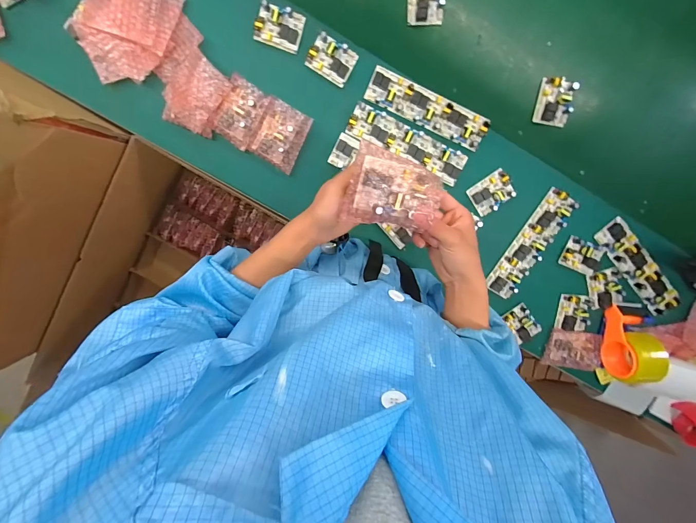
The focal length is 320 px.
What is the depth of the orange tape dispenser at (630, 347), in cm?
67.1
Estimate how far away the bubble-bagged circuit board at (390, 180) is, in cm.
38.9
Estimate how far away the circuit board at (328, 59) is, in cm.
60.4
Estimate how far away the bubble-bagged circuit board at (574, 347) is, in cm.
72.4
